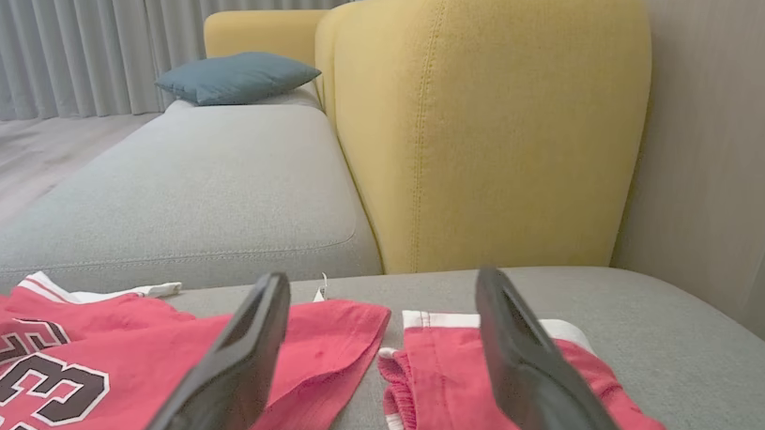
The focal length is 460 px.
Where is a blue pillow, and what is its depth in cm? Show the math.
Location: (227, 81)
Opposite edges: (166, 90), (312, 67)
Apparent size = √((312 - 166)² + (90 - 67)²) = 148 px
Physical size ≈ 53.1 cm
Distance = focal length × physical size / apparent size = 460 × 53.1 / 148 = 165.0 cm
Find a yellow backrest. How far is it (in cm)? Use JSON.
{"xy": [490, 64], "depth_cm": 48.8}
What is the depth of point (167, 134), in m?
1.083
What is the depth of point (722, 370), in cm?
33.4
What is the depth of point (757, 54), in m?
0.431
